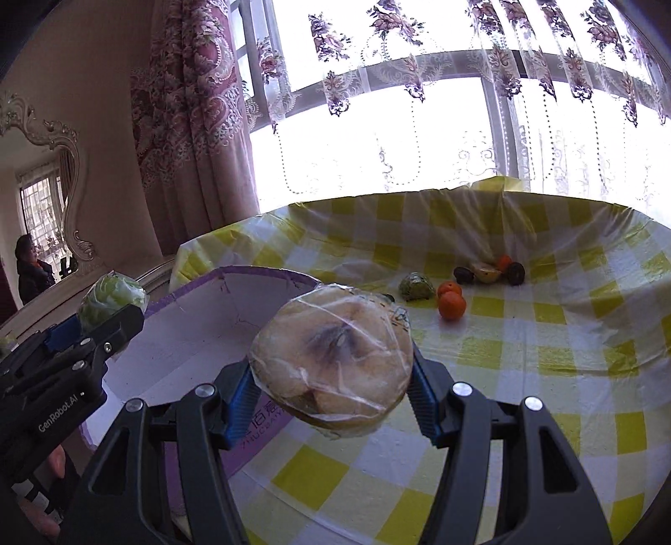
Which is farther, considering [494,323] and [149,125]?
[149,125]

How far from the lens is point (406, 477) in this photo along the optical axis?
0.172 m

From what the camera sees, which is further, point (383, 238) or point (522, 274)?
point (383, 238)

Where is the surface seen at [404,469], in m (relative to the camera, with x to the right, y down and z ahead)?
(0.063, 0.175, 0.180)

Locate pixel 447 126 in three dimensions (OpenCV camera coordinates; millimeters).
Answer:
(273, -361, 506)

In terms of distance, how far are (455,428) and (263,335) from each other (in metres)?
0.078

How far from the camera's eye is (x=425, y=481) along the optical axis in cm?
16.3

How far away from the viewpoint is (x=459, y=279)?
44.7cm

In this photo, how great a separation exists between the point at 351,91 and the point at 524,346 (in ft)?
2.090

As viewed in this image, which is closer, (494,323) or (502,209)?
(494,323)

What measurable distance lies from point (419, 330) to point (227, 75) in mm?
721

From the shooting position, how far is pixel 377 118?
517 millimetres

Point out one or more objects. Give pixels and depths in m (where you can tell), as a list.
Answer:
- green bumpy fruit [414,286]: 0.430 m
- green produce [111,297]
- yellow-checked cloth [524,356]: 0.255 m

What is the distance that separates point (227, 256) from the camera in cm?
47.2

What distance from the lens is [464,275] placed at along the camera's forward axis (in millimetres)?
438

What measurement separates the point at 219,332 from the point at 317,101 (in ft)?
2.032

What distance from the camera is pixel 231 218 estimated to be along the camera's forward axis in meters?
0.587

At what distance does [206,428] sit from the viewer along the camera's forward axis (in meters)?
0.059
